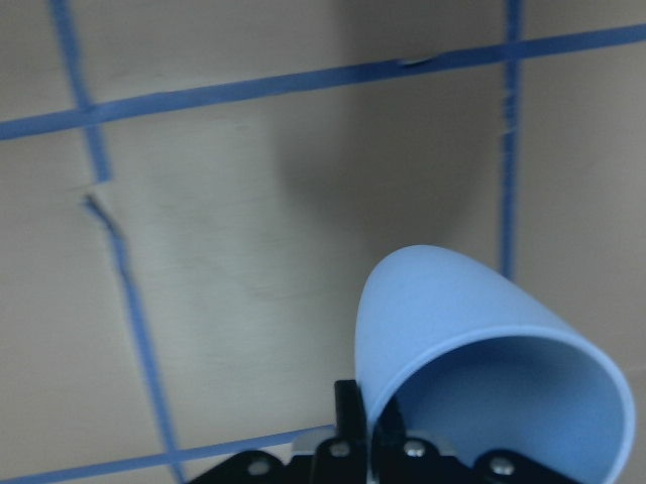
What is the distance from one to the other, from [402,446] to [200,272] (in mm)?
203

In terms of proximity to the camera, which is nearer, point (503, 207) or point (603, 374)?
point (603, 374)

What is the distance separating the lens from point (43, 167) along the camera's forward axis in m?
0.262

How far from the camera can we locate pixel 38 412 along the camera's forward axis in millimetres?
311

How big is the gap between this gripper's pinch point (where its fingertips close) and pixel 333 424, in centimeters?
19.0

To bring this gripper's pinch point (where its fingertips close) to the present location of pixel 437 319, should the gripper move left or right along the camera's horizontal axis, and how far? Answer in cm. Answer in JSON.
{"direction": "right", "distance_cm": 2.1}

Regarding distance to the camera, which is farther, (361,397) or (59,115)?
(59,115)

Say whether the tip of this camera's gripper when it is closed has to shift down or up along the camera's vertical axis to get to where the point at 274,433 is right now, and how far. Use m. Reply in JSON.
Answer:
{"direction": "down", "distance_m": 0.078}

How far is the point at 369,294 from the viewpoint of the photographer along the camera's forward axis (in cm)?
19.6

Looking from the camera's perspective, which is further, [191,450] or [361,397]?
[191,450]

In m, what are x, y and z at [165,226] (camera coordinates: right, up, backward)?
(-0.096, 0.010, -0.279)

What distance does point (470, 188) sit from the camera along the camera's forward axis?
0.290m

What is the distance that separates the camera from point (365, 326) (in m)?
0.175

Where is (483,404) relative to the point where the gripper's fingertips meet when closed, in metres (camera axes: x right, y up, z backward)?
(0.049, -0.006, -0.022)

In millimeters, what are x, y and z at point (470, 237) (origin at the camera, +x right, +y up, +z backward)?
(93, 4, -300)

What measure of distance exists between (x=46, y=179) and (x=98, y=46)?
80 millimetres

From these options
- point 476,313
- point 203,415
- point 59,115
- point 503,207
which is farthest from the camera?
point 203,415

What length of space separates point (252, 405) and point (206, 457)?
0.179 ft

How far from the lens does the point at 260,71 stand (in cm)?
25.7

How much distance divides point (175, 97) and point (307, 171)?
0.274 feet

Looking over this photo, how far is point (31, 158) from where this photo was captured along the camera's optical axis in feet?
0.852

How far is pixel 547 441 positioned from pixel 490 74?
0.199 meters

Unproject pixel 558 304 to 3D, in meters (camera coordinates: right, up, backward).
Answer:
(0.161, -0.042, -0.322)

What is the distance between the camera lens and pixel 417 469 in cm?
10.5

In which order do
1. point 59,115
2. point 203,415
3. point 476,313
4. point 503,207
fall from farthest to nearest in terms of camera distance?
point 203,415, point 503,207, point 59,115, point 476,313

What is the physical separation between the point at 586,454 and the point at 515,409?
1.18 inches

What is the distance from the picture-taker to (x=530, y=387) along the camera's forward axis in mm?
172
